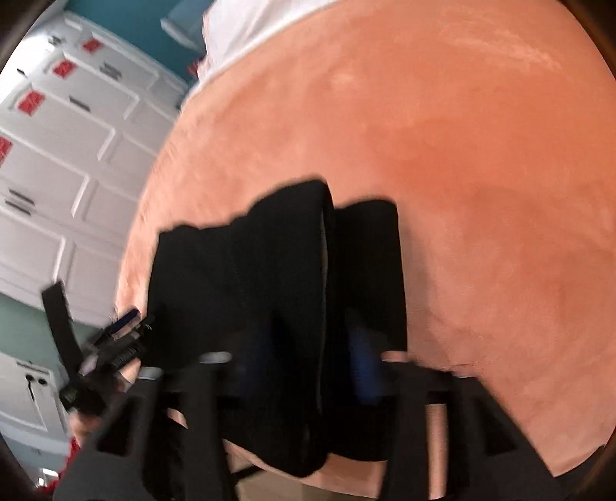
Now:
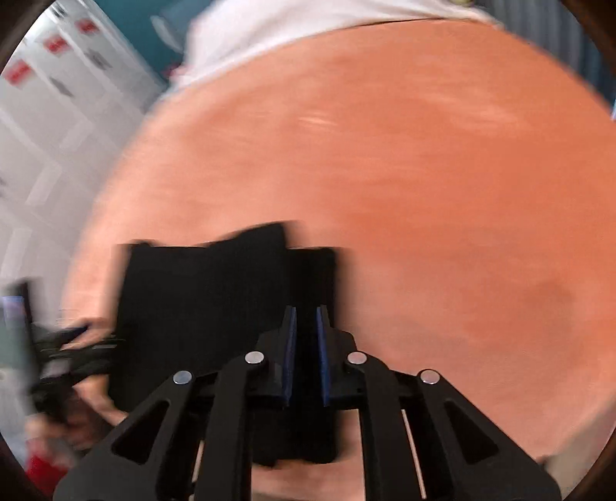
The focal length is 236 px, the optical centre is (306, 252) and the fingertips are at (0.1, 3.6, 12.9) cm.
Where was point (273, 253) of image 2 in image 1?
[313, 211]
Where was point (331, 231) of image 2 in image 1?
[375, 183]
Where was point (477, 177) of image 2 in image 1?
[521, 115]
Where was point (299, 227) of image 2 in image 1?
[341, 185]
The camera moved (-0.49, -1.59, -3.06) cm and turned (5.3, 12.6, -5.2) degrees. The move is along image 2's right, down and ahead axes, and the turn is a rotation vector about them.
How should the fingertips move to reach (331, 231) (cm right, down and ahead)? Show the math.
Match in image 1: (375, 183)
Lens distortion: too large to triangulate
Depth by eye ~ 25.2 cm
Right of the camera = (x - centre x) * depth / focal length = (331 - 306) * 25.2 / 236 = 2.7 cm
Down from the camera = (y - centre y) * depth / focal length = (231 - 252) * 25.2 / 236 = -2.2 cm
Offset = (right, down, depth) - fingertips = (2.7, -2.2, 25.2) - (0.1, 3.6, 12.9) = (2.6, -5.8, 12.3) cm
Would closing now pinch that exact spot? no
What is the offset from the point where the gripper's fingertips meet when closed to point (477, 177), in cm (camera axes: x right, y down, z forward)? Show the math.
Match in image 1: (521, 115)
Lens distortion: too large to triangulate
Depth by eye ~ 21.6 cm
Right of the camera ~ 20.4 cm
Down from the camera ~ -8.9 cm
Offset = (right, down, depth) - fingertips = (20.4, -8.9, 21.6) - (0.1, 3.6, 12.9) = (20.3, -12.5, 8.7) cm
Would closing now pinch that exact spot? no
